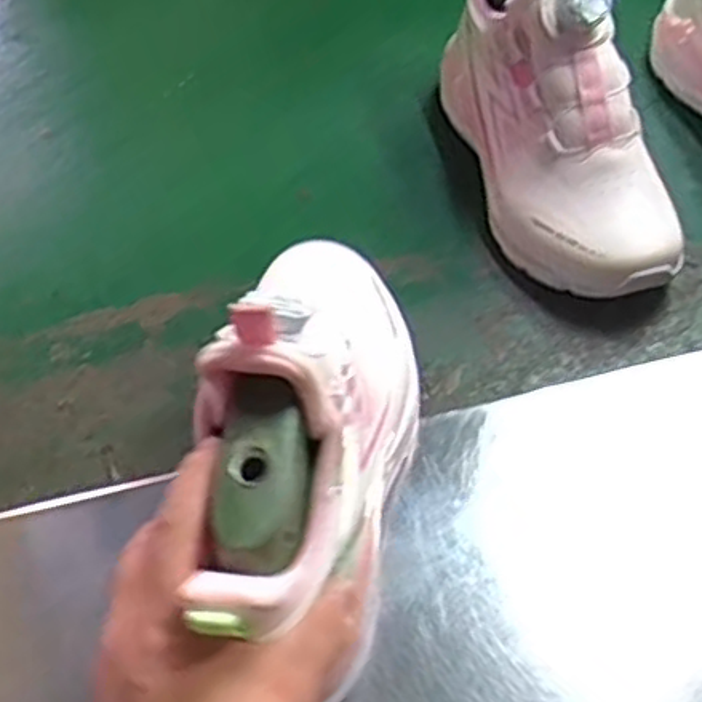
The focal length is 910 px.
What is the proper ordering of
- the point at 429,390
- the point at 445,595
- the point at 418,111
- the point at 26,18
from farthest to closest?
the point at 26,18
the point at 418,111
the point at 429,390
the point at 445,595

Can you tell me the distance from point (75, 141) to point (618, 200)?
420 mm

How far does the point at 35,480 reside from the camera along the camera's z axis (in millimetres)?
521

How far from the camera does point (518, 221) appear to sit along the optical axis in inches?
23.40

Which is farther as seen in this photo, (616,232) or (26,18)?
(26,18)

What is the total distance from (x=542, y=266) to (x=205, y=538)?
1.095 ft

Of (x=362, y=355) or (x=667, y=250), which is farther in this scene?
(x=667, y=250)

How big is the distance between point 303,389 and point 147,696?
0.13 metres

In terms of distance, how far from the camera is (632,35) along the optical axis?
0.76 meters

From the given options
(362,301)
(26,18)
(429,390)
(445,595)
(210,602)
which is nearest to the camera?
(210,602)

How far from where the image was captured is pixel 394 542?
1.498ft

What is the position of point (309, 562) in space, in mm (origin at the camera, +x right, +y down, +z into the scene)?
(-17, 84, 357)

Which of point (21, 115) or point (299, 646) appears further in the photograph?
point (21, 115)

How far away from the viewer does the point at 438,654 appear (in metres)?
0.42

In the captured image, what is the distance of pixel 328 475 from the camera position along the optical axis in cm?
37.5

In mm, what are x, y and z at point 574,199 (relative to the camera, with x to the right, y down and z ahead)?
(136, -91, 574)

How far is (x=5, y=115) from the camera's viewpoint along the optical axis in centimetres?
73.2

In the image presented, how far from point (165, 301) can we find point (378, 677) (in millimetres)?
296

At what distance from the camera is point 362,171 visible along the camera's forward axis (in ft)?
2.21

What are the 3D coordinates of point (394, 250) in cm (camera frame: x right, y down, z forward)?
(3.0, -6.9, 65.1)

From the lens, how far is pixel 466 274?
62.0 centimetres

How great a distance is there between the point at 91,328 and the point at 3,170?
0.602 ft

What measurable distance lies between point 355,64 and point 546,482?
0.36 m
